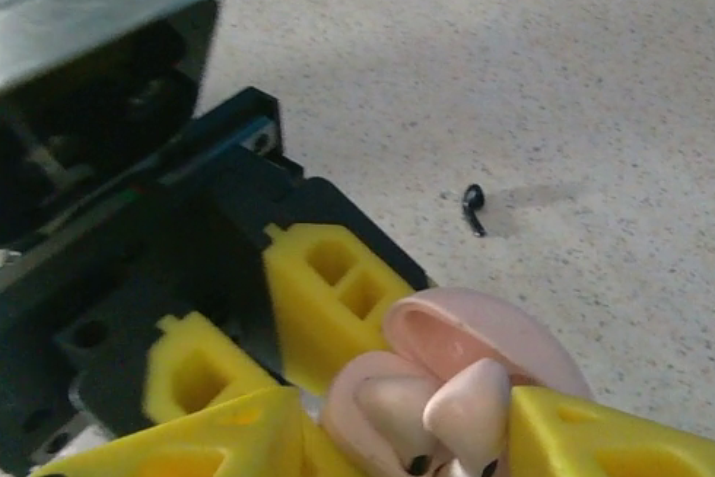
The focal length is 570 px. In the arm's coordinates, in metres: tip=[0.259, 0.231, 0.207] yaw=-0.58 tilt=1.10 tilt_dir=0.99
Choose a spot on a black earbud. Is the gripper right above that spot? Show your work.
Black earbud: at (474, 207)
Spot straight below the gripper: (404, 428)
Gap right in the picture: about 0.044 m
Gap up in the picture: about 0.179 m
Picture right, in the arm's axes = (cos(yaw), sin(yaw)) = (cos(-0.58), sin(-0.58)) = (0.836, -0.548)
Picture up, in the arm's axes = (-sin(yaw), cos(yaw)) = (0.548, 0.836)
Move = gap right * picture right + gap up * picture up = 0.044 * (0.836, -0.548) + 0.179 * (0.548, 0.836) = (0.135, 0.126) m
New position = tip + move = (0.259, 0.231) + (0.135, 0.126) = (0.394, 0.357) m
Length of the move = sqrt(0.135^2 + 0.126^2) = 0.185 m
Lined up (within 0.02 m)? 0.185 >= 0.02, so no
